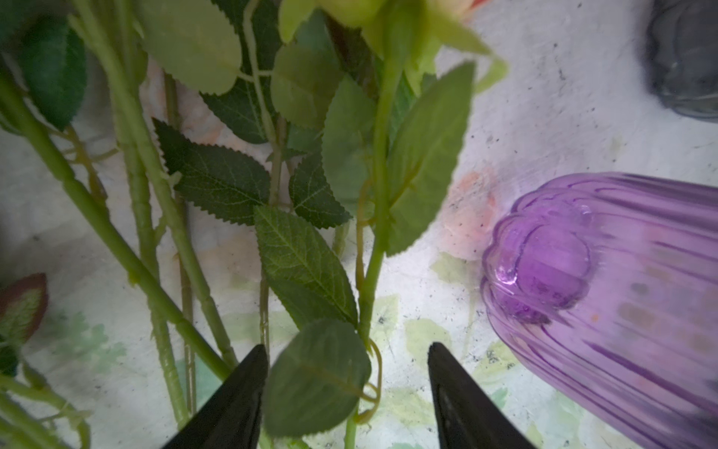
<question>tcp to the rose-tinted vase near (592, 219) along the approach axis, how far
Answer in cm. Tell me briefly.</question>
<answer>Something like 3.0 centimeters.</answer>
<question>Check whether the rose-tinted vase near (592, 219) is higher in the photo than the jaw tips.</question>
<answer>Yes.</answer>
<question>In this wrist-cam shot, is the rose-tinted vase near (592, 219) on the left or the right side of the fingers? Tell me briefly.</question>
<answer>Going by the photo, right.</answer>
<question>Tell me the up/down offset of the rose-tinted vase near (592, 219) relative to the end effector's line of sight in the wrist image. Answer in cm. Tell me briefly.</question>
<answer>Around 4.1 centimeters up, I think.</answer>
